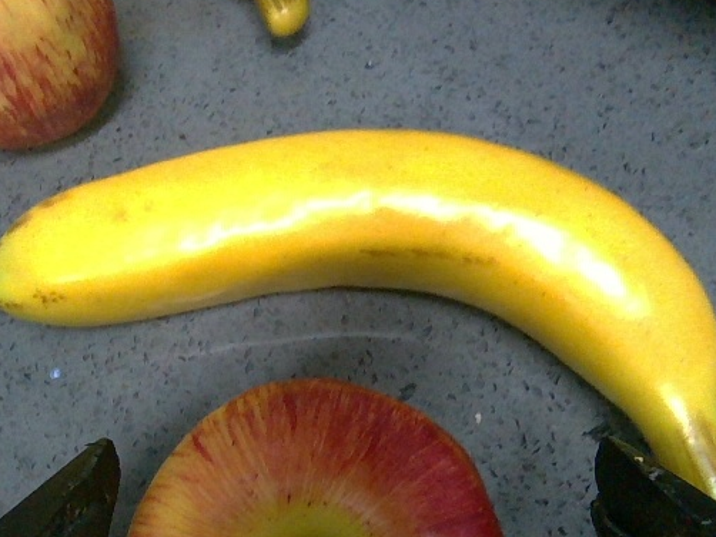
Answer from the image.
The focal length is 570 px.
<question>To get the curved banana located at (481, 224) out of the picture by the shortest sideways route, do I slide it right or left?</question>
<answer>right</answer>
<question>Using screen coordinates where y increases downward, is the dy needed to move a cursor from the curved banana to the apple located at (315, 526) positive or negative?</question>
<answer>positive</answer>
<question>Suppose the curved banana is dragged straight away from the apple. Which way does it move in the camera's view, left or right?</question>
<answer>right</answer>
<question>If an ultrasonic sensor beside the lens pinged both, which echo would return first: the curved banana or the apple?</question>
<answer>the apple</answer>
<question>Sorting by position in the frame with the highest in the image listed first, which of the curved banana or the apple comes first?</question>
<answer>the curved banana</answer>
